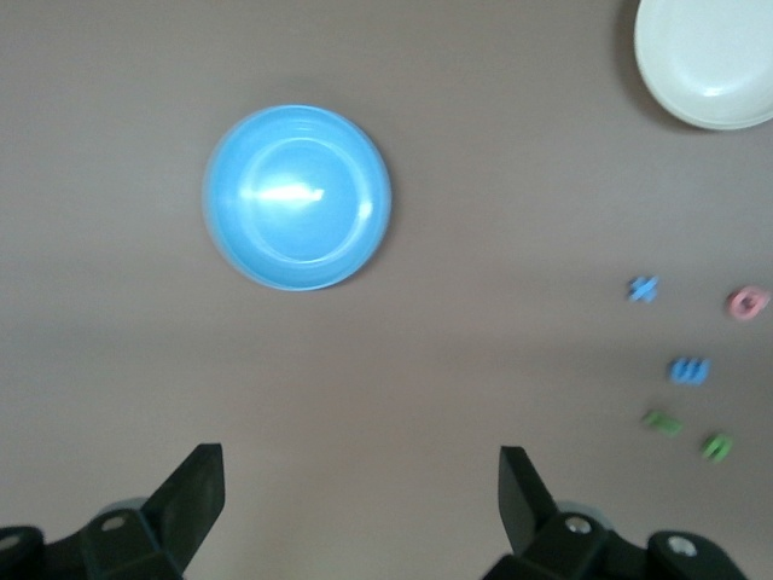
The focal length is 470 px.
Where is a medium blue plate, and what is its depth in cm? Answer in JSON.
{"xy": [298, 198], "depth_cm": 52.6}
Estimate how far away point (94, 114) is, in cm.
52.6
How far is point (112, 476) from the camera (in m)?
0.59
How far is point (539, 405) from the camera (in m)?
0.56
